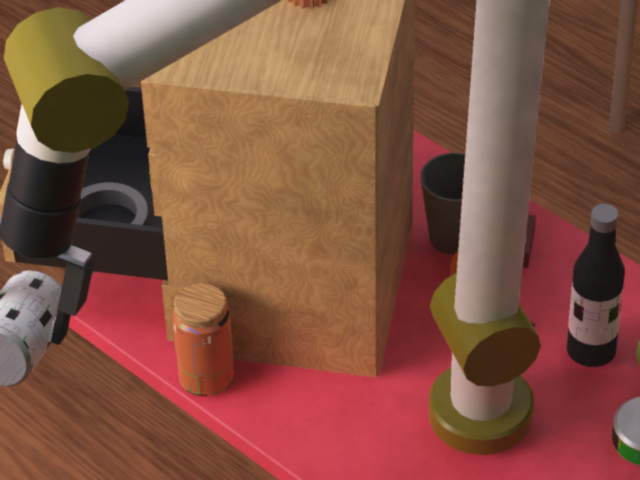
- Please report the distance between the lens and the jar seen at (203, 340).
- Around 259 centimeters.
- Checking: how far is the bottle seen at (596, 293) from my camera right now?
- 260 centimeters.
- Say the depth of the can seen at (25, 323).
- Estimated at 222 centimeters.
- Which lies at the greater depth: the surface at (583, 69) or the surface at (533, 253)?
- Looks like the surface at (583, 69).
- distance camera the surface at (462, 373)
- That's 255 centimeters.
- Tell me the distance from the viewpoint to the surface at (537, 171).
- Depth: 381 centimeters.
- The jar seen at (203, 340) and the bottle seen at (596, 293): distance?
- About 46 centimeters, straight-line.
